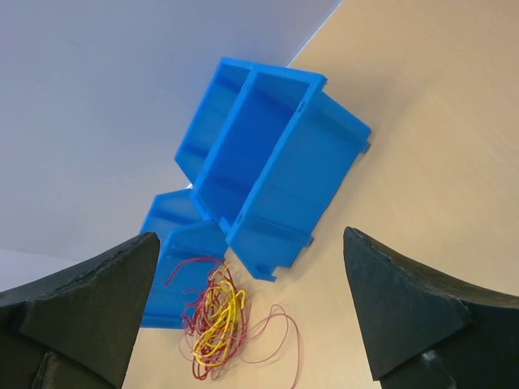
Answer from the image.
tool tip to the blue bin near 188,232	0.378 meters
